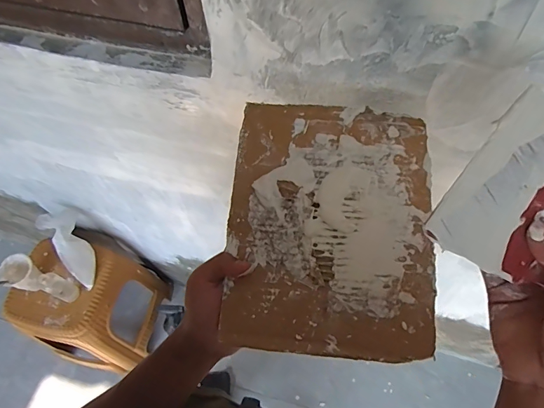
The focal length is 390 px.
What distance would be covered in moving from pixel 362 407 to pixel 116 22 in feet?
4.387

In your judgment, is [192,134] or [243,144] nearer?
[243,144]

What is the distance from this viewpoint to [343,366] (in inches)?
54.97

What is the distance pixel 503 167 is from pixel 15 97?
0.741 meters

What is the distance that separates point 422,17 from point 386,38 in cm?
3.9

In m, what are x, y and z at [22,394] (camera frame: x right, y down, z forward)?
(-0.871, 0.665, 1.362)

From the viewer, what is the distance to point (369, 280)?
0.348 m

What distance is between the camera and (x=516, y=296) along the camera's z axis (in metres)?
0.297

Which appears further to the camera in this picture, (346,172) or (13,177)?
(13,177)

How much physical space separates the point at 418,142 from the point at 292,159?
129 millimetres

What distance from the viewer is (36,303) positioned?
3.539ft

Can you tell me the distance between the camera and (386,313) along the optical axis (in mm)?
340

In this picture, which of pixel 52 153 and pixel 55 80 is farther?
pixel 52 153

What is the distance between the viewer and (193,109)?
0.579 metres

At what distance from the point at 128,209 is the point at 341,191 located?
0.774 meters

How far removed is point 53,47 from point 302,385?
1.259m

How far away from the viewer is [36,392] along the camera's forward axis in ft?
4.454

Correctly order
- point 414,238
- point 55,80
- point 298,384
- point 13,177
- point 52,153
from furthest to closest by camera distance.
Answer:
point 298,384
point 13,177
point 52,153
point 55,80
point 414,238

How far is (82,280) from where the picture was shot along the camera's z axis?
1111mm

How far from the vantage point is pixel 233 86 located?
1.694 feet

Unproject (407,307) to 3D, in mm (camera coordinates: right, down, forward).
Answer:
(119, 90, 341)

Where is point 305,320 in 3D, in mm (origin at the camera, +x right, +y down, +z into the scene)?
(30, 103, 345)

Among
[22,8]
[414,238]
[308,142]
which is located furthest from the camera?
[22,8]
